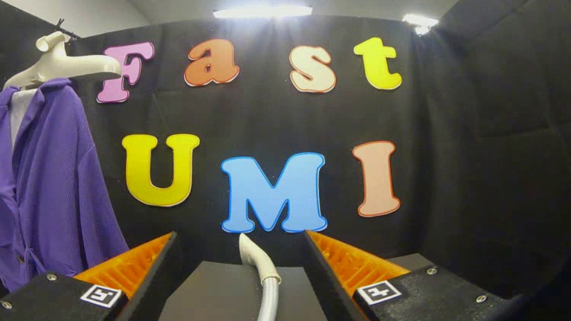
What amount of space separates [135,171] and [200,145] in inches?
11.17

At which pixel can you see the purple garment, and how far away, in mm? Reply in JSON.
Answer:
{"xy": [44, 187], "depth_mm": 249}

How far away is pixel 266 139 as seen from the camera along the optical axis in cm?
86.3

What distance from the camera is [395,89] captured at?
0.867 metres

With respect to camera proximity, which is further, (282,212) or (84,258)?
(282,212)

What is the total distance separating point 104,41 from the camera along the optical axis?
2.795 ft

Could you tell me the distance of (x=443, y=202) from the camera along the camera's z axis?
2.293 feet

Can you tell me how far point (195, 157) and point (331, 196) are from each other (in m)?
0.500

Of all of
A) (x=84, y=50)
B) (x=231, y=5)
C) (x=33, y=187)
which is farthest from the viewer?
(x=231, y=5)

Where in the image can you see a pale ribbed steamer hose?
(265,317)

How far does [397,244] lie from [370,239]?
0.113 m

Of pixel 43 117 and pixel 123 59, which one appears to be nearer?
pixel 43 117

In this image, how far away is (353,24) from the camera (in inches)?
36.25

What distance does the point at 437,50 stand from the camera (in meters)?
0.736

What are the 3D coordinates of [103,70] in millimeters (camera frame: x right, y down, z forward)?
(-301, -167, 310)

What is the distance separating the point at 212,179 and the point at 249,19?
0.815 m

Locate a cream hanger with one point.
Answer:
[59,66]

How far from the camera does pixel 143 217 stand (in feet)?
2.643

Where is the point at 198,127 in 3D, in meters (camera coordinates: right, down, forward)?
(-0.315, -0.135, 0.868)

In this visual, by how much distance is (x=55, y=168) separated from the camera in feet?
0.841
